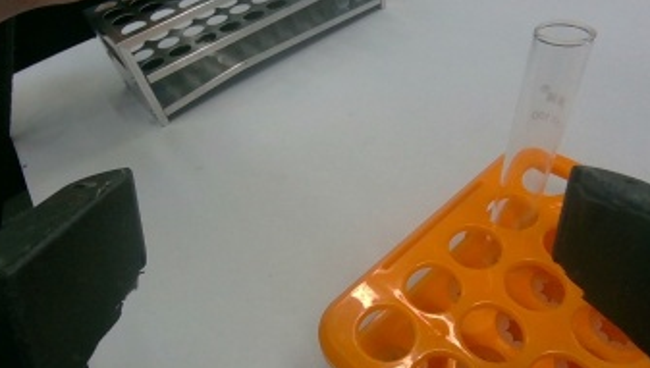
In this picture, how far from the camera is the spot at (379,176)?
25.1 cm

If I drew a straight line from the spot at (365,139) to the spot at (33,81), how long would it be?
38.5 cm

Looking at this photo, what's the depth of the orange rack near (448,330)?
12.9 cm

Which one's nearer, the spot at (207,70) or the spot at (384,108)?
The spot at (384,108)

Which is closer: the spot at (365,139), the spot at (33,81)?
The spot at (365,139)

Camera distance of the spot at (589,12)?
33.8 cm

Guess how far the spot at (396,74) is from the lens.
32.5 cm

